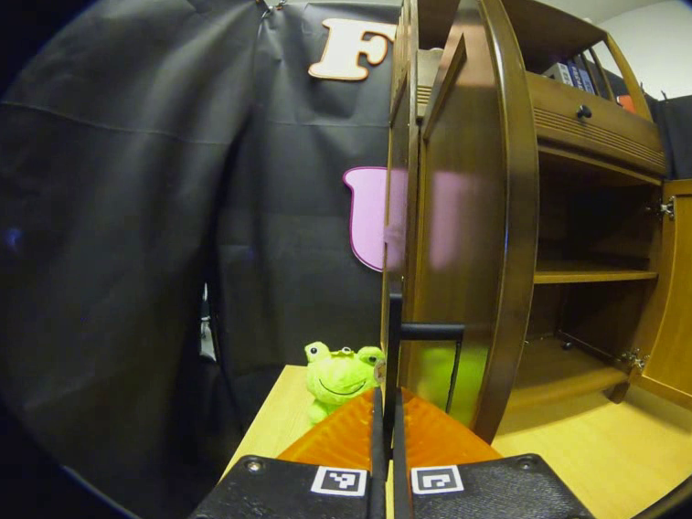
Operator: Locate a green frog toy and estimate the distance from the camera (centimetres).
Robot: 340,376, 45 centimetres
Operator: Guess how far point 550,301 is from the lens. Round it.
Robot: 71 centimetres
